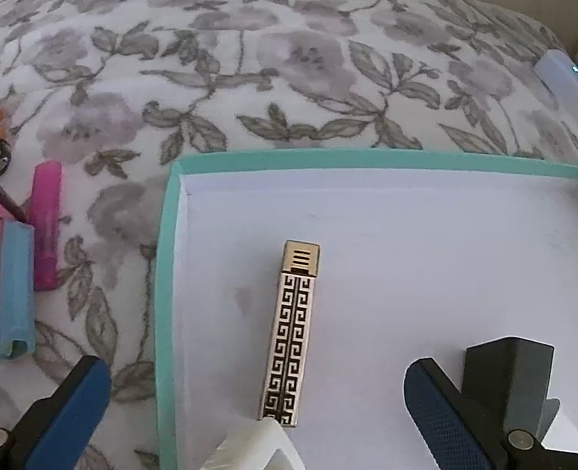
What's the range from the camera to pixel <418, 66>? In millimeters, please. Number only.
267
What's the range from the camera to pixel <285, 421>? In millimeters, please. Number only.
133
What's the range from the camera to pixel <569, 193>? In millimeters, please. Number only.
227
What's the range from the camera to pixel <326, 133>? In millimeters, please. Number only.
227
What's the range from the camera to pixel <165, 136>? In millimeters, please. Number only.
215
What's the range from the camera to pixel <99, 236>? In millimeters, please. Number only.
183
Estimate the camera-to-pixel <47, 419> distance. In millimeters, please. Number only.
66
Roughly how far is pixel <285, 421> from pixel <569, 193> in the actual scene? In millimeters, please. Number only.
255
